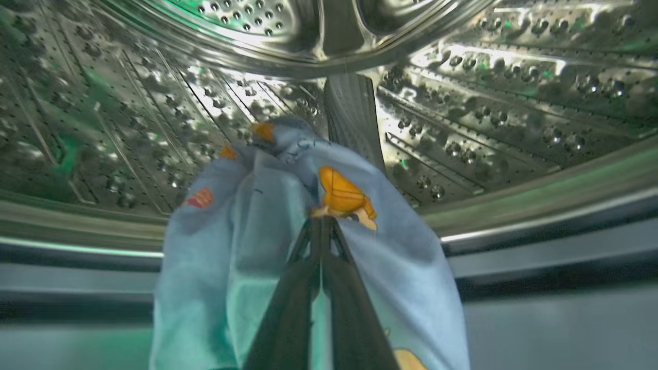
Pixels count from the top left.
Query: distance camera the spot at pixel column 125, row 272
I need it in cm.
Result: 11.9 cm.
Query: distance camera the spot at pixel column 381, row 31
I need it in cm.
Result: 31.0 cm.
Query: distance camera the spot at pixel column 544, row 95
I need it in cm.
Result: 19.7 cm.
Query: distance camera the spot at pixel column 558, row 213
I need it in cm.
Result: 10.5 cm.
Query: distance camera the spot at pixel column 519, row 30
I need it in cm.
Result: 22.2 cm.
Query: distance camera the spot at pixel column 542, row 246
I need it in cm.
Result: 10.9 cm.
